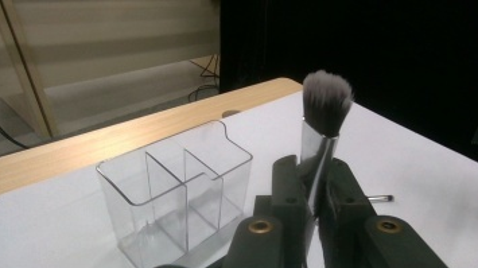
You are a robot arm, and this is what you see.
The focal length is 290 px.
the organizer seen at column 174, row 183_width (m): 0.13
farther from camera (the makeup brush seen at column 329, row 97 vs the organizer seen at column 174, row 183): organizer
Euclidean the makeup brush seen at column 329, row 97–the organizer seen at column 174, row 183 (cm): 20
